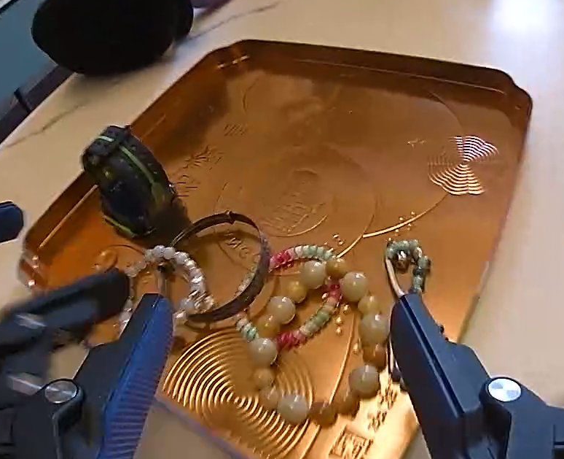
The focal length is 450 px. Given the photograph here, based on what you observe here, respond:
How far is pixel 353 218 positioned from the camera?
0.233 metres

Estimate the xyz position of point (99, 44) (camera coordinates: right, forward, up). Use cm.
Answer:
(-16.9, 36.3, 16.7)

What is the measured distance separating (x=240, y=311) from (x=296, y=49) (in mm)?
211

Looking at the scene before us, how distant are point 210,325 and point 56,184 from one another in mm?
195

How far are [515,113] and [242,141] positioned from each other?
177 mm

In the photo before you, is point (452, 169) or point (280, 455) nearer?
point (280, 455)

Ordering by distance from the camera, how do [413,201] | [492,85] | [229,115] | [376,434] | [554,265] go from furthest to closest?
[229,115], [492,85], [413,201], [554,265], [376,434]

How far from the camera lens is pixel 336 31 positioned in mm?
356

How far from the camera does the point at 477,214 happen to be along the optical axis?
21.3 centimetres

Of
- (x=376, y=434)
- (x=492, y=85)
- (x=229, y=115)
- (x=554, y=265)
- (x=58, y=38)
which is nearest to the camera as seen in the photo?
(x=376, y=434)

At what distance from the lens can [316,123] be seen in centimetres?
28.5

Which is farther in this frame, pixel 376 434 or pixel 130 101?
pixel 130 101

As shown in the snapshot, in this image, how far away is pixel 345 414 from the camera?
0.568 ft

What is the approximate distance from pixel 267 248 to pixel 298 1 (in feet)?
0.982

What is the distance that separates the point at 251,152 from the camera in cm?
28.3

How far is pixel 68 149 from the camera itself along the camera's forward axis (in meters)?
0.347

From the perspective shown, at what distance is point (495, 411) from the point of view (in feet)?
0.243

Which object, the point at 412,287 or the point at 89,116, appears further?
the point at 89,116

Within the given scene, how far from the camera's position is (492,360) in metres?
0.171

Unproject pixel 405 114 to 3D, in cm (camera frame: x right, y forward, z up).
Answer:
(7.9, 27.0, 7.1)

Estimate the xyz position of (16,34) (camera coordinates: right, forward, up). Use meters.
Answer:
(-0.762, 1.027, 0.536)

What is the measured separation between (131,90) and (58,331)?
30.7cm

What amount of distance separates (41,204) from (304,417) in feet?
0.838
